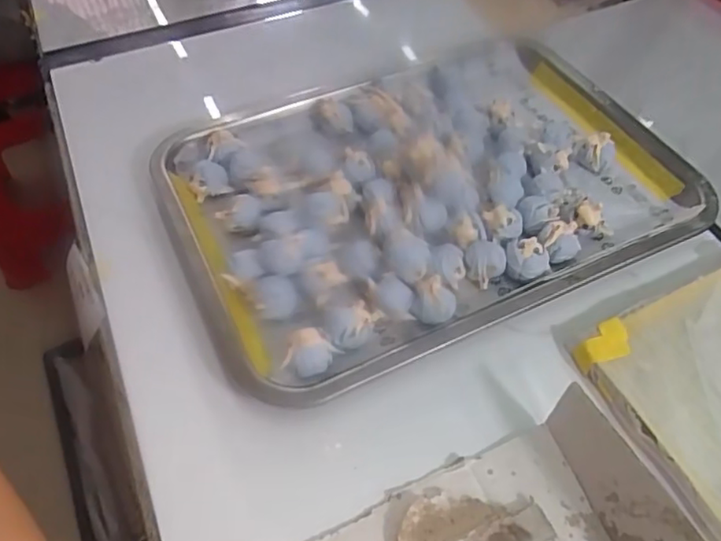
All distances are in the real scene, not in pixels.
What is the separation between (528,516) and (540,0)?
573 millimetres

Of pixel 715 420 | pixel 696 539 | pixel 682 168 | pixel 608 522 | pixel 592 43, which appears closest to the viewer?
pixel 696 539

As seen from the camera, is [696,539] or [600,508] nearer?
[696,539]

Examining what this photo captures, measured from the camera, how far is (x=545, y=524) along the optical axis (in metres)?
0.306

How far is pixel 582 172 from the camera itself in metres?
0.471

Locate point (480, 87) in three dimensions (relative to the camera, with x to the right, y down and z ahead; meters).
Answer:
(0.106, -0.162, 0.548)

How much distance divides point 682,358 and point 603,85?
0.282 m

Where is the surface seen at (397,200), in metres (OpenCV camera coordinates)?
(0.025, -0.049, 0.431)

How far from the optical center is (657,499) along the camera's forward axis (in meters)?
0.273

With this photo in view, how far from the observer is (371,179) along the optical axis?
1.462 feet

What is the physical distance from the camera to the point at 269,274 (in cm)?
39.6

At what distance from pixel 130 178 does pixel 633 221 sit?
2.337 ft

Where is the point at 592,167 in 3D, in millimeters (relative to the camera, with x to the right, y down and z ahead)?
(177, -79, 469)

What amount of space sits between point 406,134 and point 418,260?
0.427 ft

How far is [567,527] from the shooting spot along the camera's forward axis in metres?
0.307

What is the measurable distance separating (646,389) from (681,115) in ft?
0.916

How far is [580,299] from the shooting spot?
0.398 m

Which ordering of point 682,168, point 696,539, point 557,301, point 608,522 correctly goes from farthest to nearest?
point 682,168 > point 557,301 > point 608,522 > point 696,539

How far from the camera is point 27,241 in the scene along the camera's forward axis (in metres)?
1.401

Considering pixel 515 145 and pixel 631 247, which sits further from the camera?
pixel 515 145

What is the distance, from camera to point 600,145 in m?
0.463

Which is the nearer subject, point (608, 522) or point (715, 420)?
point (608, 522)

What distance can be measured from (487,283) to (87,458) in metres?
0.966
